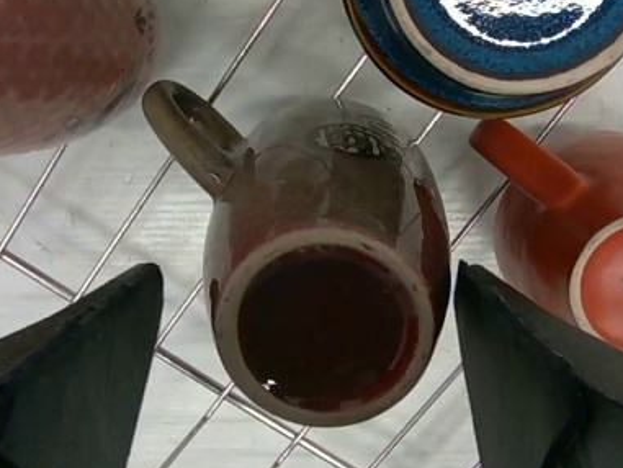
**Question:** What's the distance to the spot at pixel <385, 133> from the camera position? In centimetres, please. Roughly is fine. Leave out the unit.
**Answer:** 15

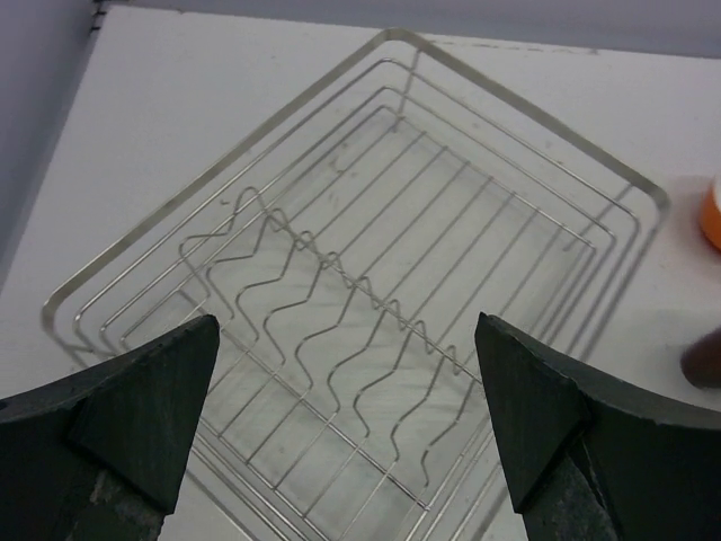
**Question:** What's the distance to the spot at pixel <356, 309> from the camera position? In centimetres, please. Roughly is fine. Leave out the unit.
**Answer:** 42

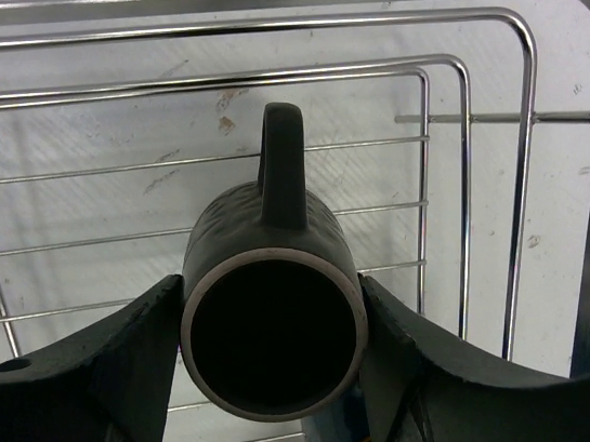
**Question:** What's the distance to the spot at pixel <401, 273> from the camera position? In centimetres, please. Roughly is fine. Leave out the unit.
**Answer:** 23

